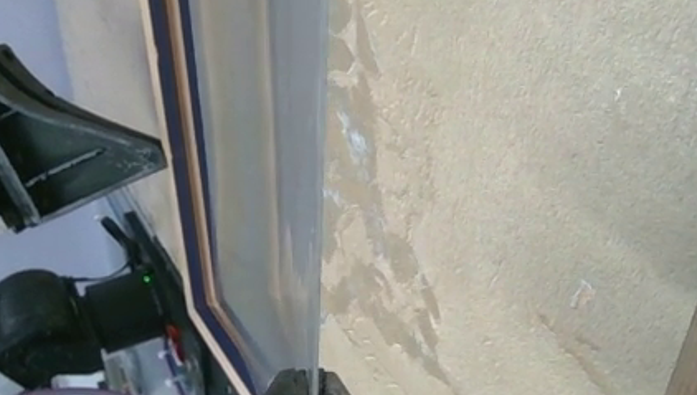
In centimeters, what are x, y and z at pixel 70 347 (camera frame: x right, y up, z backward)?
(-21.9, -11.8, -54.6)

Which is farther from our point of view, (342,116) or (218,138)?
(218,138)

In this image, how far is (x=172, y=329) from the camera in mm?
600

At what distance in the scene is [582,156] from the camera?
0.527 feet

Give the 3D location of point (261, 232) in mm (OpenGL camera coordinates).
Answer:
(-45, -18, -367)

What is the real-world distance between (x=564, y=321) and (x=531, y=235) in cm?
2.3

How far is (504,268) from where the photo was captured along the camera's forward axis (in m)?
0.194

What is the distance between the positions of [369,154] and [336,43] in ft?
0.126

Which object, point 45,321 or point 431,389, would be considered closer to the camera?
point 431,389

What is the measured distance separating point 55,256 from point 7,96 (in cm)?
53.7

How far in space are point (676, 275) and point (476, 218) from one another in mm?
63

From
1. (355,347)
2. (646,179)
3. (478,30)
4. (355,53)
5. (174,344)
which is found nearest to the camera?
(646,179)

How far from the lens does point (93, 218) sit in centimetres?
87.9

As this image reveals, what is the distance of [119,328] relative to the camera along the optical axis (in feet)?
1.897

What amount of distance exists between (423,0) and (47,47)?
0.655 m

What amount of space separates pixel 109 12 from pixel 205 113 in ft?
0.630

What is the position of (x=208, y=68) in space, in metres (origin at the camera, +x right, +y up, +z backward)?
(-0.070, 0.064, -0.363)

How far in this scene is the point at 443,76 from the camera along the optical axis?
0.197 metres

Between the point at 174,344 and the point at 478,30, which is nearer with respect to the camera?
the point at 478,30

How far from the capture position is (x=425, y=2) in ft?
0.644

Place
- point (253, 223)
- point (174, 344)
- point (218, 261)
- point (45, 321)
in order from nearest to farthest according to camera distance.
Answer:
1. point (253, 223)
2. point (218, 261)
3. point (45, 321)
4. point (174, 344)

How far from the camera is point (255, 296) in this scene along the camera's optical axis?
15.86 inches

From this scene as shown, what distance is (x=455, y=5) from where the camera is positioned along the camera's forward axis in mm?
185
